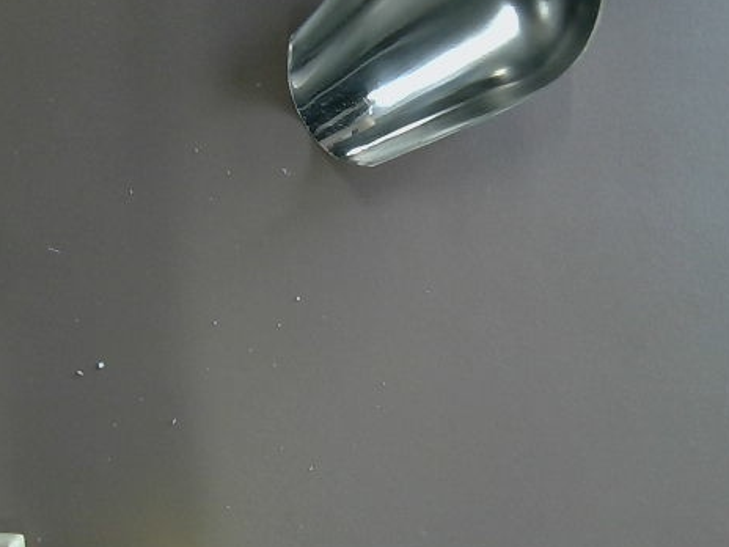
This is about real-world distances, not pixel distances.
point 523,291 → point 338,492 length - 14.0 cm
depth of point 472,49 - 34.0 cm
est. distance point 627,0 to point 187,543 - 35.2 cm
d(point 533,304, point 511,245) - 3.2 cm
sensor-to-point 511,245 distance - 37.1 cm
range to point 533,304 - 37.3 cm
viewer distance to point 187,543 - 36.5 cm
